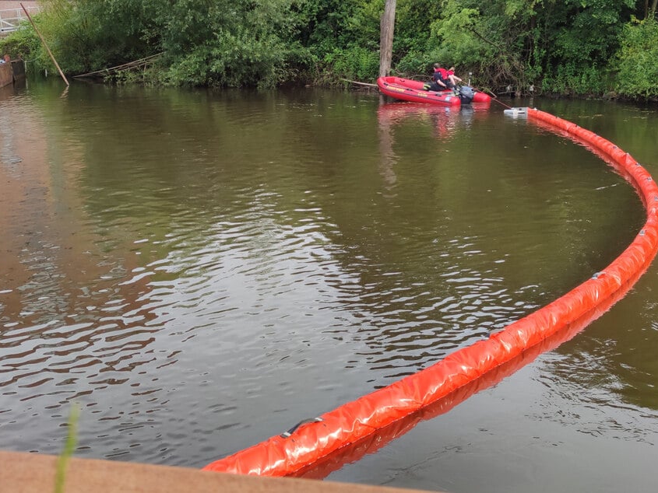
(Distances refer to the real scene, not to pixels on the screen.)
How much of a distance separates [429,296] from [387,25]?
21981mm

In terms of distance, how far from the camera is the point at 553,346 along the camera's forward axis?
8.04 metres

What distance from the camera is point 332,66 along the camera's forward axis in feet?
104

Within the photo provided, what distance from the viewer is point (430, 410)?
22.2 feet

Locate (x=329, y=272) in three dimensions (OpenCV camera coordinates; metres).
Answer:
(0.01, 0.35, 10.06)

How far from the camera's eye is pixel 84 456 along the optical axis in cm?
604

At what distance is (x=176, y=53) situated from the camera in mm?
32406

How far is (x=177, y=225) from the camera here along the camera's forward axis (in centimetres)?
1206

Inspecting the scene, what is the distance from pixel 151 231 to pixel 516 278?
5.59 meters

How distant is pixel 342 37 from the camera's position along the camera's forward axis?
32549mm

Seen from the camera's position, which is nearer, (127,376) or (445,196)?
(127,376)

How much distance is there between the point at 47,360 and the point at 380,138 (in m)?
13.2

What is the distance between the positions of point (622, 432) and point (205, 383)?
3.79 metres

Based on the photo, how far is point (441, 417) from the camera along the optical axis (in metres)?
6.69

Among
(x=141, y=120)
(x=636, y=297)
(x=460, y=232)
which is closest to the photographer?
(x=636, y=297)

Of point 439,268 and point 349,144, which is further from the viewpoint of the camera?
point 349,144

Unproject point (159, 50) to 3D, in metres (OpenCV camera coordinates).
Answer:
(-7.96, -9.22, 34.94)

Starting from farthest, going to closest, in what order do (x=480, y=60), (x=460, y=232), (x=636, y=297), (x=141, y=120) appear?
(x=480, y=60) → (x=141, y=120) → (x=460, y=232) → (x=636, y=297)

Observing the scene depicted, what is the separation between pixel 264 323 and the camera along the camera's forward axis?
849 centimetres

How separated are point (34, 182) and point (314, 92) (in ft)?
55.1

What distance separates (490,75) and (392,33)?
450cm

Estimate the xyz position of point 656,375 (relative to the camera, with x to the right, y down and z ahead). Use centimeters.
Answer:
(323, 128, 745)

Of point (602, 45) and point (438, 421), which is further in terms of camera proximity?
point (602, 45)
